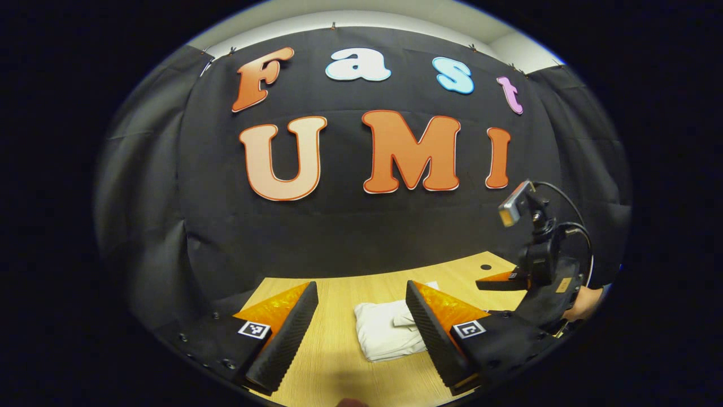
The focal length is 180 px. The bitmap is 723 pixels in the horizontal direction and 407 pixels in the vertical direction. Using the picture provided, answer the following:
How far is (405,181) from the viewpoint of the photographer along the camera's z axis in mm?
508

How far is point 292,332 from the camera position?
0.225ft

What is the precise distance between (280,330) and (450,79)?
30.73 inches

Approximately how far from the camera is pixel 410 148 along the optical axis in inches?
18.95

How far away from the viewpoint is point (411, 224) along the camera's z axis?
1.840 feet

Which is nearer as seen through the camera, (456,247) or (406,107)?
(406,107)

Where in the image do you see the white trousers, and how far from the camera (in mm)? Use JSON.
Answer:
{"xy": [387, 333], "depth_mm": 282}

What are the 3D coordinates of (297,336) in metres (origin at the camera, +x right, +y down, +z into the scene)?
(-0.036, 0.085, 0.073)

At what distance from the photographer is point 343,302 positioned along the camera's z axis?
450 mm

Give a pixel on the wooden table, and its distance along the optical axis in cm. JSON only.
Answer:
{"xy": [339, 294], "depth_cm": 48.4}

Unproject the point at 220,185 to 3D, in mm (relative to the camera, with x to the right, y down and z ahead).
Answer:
(-424, -71, 424)

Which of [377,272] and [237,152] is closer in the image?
[237,152]

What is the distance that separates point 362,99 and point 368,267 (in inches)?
23.57

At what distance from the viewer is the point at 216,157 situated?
15.61 inches

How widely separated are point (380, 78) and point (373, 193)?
1.320 ft

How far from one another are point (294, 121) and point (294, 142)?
0.225ft

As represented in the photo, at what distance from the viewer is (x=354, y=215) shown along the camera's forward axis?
51.5 cm

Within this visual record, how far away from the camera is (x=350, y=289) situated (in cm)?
51.1

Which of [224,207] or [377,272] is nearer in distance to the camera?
[224,207]
